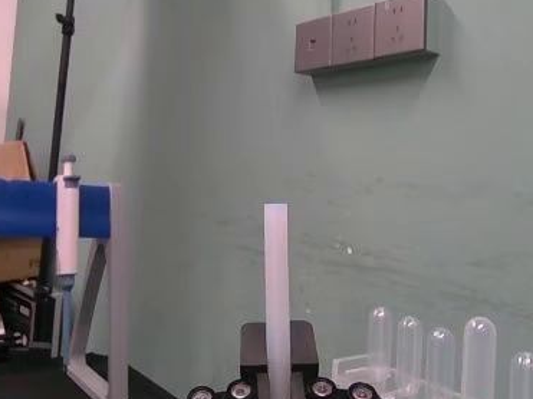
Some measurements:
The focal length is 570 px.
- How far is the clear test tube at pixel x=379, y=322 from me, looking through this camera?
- 32.7 centimeters.
